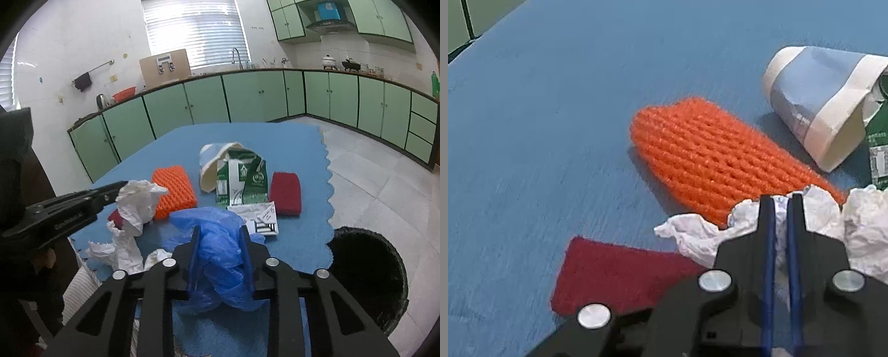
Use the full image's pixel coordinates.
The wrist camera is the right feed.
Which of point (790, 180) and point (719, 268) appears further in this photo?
point (790, 180)

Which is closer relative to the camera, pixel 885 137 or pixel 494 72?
pixel 885 137

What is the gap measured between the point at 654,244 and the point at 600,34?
0.858 feet

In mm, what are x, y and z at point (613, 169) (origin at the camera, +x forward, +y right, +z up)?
(248, -35, 5)

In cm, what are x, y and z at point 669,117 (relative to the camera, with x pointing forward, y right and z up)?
(23.3, 0.1, 3.7)

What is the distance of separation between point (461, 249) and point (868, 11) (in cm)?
47.5

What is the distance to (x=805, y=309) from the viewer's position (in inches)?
2.82

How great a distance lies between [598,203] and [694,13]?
269 millimetres

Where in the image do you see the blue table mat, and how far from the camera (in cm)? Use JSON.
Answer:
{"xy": [495, 110], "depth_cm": 30.6}

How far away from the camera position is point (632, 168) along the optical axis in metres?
0.247

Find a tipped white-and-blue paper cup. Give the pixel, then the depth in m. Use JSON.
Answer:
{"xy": [821, 97], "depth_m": 0.216}

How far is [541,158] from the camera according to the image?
0.855 feet

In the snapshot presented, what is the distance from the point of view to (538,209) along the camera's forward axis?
231mm

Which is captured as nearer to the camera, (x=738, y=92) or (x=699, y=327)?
(x=699, y=327)

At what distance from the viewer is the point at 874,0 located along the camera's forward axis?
0.406 metres

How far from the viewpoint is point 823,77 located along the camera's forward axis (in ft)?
0.730

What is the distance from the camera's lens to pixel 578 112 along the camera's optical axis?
29.2cm

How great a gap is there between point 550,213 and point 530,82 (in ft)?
0.508

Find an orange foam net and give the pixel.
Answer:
[708,154]

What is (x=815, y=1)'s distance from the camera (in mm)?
409
